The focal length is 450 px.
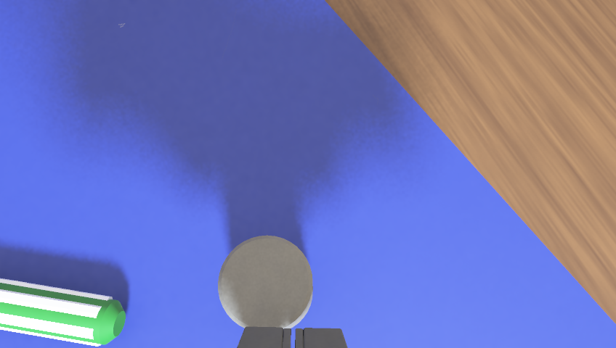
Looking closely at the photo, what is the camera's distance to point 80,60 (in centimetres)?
19.2

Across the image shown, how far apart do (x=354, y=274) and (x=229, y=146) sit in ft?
0.227

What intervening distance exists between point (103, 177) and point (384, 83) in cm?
11.8

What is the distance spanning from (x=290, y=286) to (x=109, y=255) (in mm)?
76

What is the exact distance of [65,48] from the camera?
0.636 feet

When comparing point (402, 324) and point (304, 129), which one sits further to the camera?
point (304, 129)

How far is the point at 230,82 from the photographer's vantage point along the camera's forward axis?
187 mm

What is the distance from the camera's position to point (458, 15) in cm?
19.8

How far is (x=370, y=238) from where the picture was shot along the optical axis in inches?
6.47

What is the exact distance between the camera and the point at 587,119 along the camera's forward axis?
0.590 ft

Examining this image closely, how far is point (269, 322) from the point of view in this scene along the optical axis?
0.125 metres

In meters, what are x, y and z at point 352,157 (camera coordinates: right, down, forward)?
(0.017, -0.006, 0.175)

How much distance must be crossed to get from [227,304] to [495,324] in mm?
93

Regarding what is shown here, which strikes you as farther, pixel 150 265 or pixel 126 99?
pixel 126 99

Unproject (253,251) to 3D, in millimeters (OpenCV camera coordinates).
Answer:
(-16, 23, 132)

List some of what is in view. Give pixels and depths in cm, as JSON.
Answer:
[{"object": "cylinder", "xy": [266, 283], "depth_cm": 12.9}]

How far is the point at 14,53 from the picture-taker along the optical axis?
0.634 ft

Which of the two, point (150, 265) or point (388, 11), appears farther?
point (388, 11)
